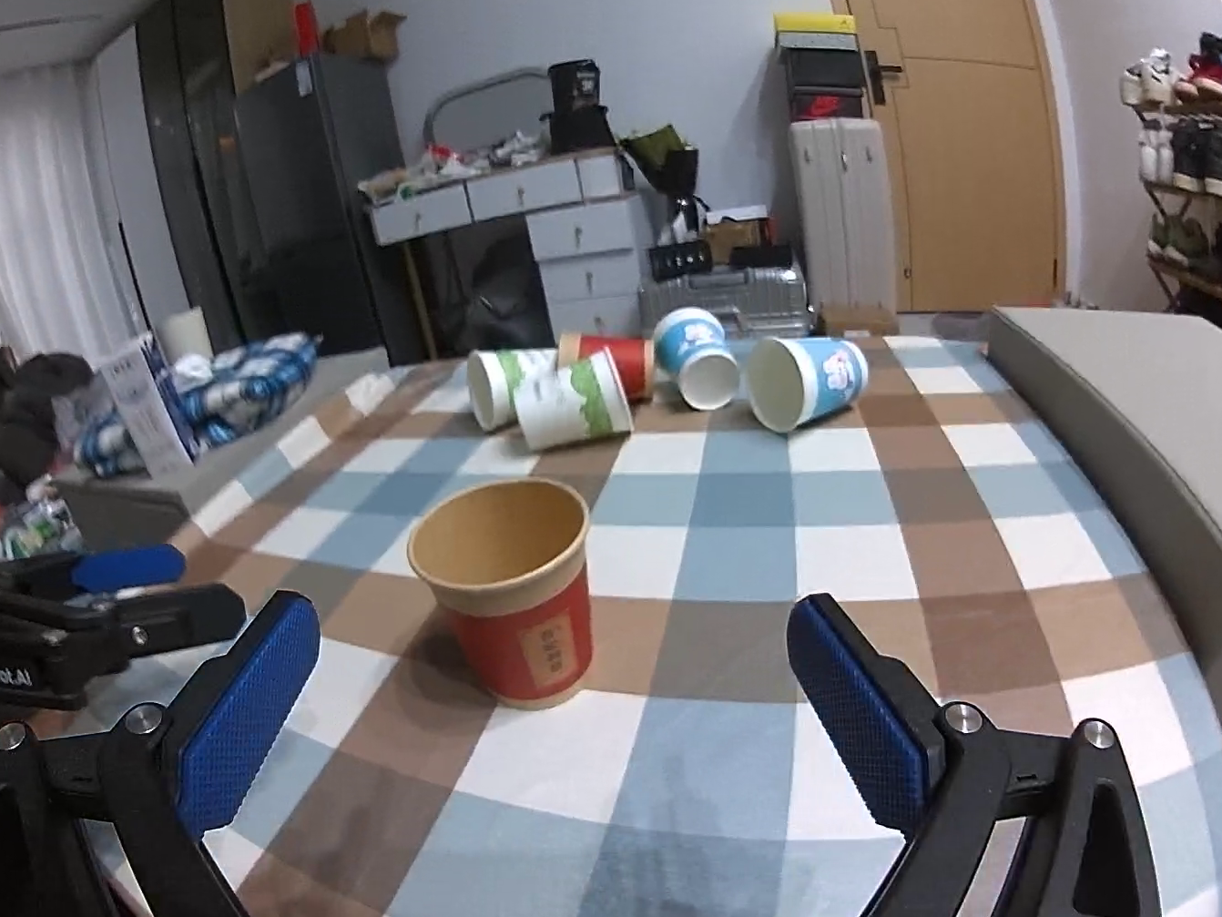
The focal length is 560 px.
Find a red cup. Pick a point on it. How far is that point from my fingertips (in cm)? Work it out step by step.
Where the fingertips would meet: pixel (560, 588), depth ≈ 12.9 cm
Red cup: pixel (502, 550), depth ≈ 24.6 cm
Forward = object depth - fingertip depth = 24.6 - 12.9 = 11.7 cm
Right of the fingertips ≈ -2.5 cm
Down from the fingertips ≈ 1.5 cm
Total distance = √(forward² + right² + down²) = √(11.7² + (-2.5)² + 1.5²) = 12.1 cm
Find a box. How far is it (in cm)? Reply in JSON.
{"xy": [840, 320], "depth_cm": 142.3}
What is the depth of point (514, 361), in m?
0.492
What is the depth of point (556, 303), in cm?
185.9
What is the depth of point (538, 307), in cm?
201.9
